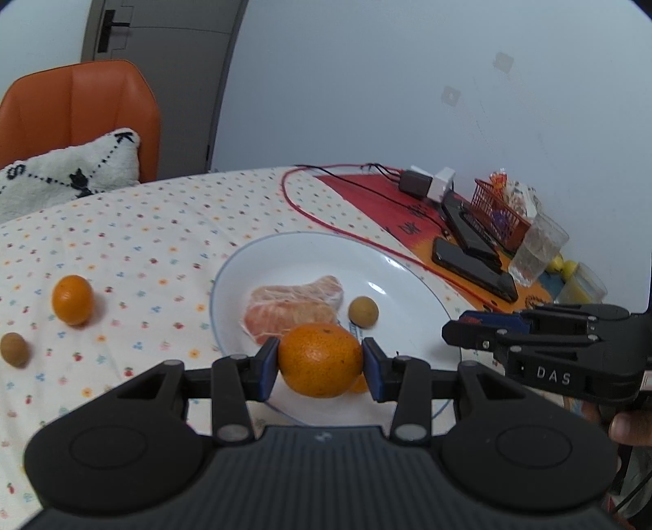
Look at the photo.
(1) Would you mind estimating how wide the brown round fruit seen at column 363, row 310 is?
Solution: 2.8 cm.
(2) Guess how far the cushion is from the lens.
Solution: 53.5 cm.
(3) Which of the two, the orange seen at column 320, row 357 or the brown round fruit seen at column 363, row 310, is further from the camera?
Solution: The brown round fruit.
